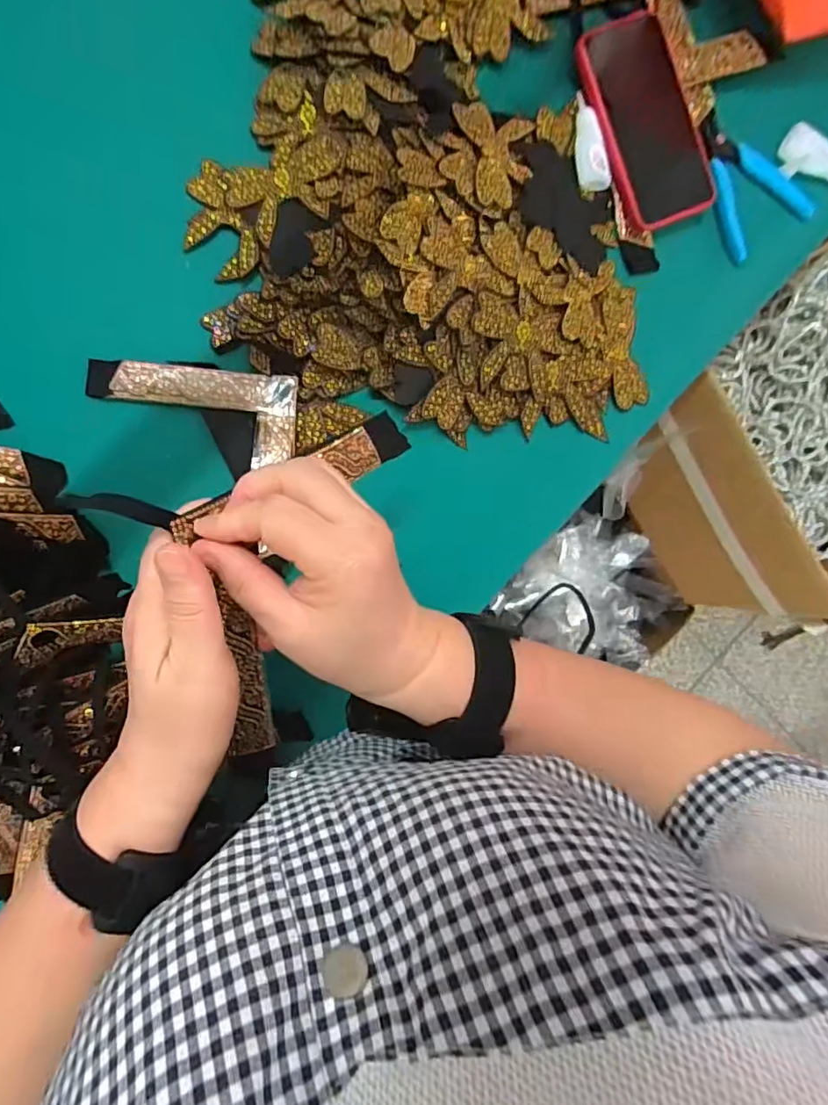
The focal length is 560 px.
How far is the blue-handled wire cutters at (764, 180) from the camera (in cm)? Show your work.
Edges: (713, 113), (739, 265)
Physical size ≈ 13.7 cm
Apparent size = √((739 - 713)² + (265 - 113)²) = 154 px
Distance from the camera = focal length · physical size / apparent size = 560 · 13.7 / 154 = 49.8 cm
